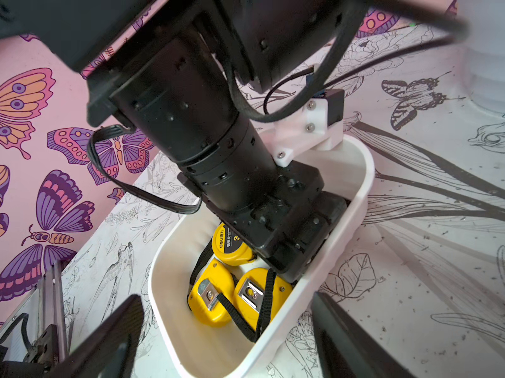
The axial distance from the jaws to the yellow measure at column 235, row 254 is 12.3 centimetres.
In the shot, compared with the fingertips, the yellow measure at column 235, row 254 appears higher.
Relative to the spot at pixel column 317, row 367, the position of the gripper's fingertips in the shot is higher.
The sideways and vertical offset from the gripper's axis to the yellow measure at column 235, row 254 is 0.8 centimetres to the right and 8.7 centimetres down.
